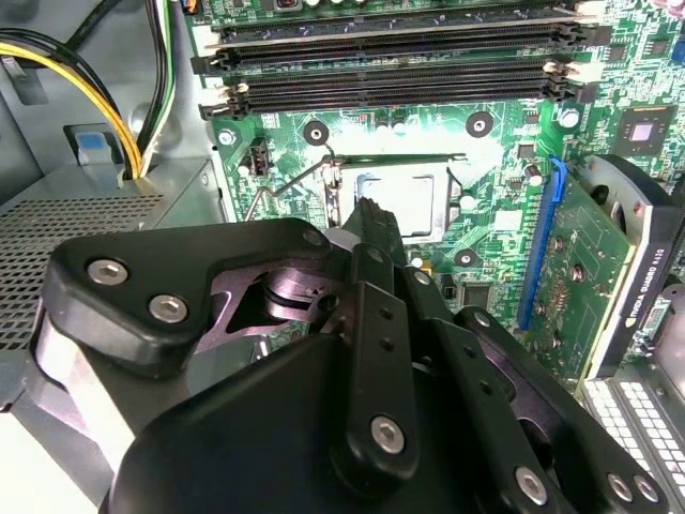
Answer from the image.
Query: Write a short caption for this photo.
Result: Robot gripper inside an open computer
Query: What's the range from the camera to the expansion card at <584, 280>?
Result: 173 millimeters
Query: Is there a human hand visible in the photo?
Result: No, there is no human hand in view.
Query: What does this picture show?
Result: A black robotic gripper reaches over a green circuit board inside an open computer case, with memory slots, a processor socket and a plugged-in card in view.
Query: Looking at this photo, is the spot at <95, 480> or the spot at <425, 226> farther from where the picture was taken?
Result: The spot at <425, 226>
